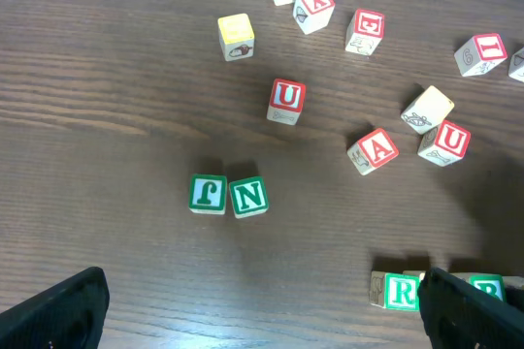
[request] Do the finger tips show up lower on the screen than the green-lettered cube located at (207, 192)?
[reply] Yes.
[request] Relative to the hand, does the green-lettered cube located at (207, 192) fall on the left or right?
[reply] Left, that's it.
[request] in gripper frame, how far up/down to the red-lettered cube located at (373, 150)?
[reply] The up/down move of the end effector in its own frame that lines it up with the red-lettered cube located at (373, 150) is 3 cm down.
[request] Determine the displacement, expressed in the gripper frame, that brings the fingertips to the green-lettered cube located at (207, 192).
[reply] Move the gripper 4 cm left, 6 cm down and 16 cm forward.
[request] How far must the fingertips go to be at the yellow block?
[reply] 28 cm, roughly.
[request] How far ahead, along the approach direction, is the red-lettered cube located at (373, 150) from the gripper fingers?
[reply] Approx. 20 cm.
